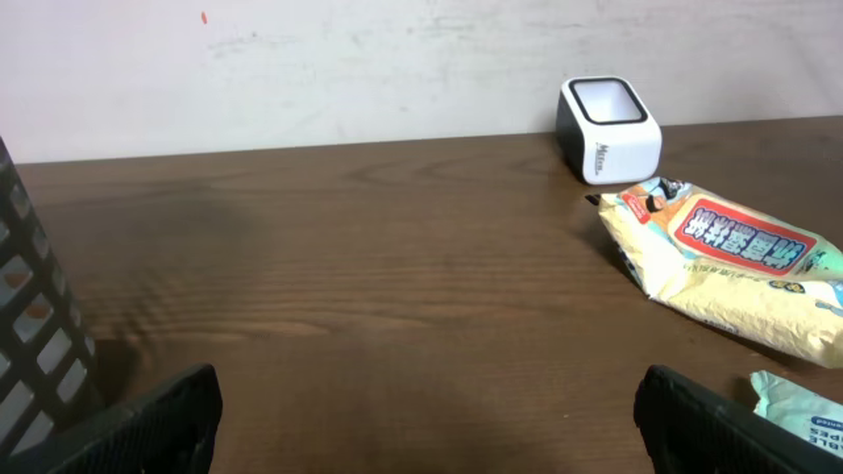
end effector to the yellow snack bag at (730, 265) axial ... 21 cm.
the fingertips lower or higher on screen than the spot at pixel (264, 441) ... Higher.
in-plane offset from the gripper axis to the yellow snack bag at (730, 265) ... 23 cm to the right, then 9 cm down.
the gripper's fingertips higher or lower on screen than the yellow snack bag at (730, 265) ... Lower.
